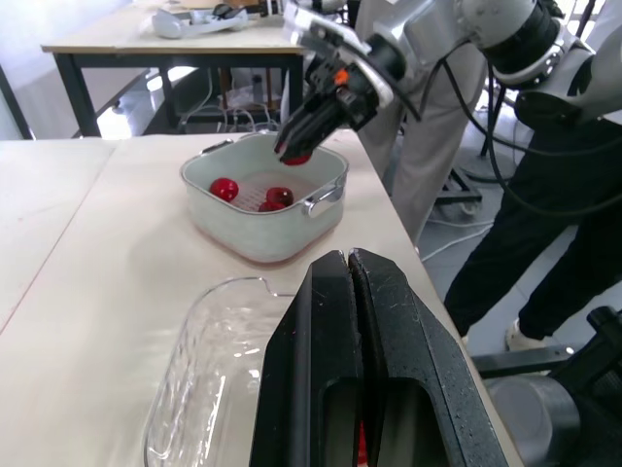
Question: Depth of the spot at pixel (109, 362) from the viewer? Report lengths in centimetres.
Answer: 29.9cm.

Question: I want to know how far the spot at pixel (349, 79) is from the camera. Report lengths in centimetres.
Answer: 31.0cm.

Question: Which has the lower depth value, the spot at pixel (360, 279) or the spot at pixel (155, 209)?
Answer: The spot at pixel (360, 279).

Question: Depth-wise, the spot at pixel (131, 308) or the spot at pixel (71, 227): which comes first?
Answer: The spot at pixel (131, 308).

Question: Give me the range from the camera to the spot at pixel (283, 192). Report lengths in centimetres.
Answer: 42.7cm.

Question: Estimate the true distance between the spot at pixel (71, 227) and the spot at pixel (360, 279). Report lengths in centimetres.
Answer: 46.9cm.

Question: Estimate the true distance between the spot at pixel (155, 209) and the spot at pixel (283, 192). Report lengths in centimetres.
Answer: 16.7cm.

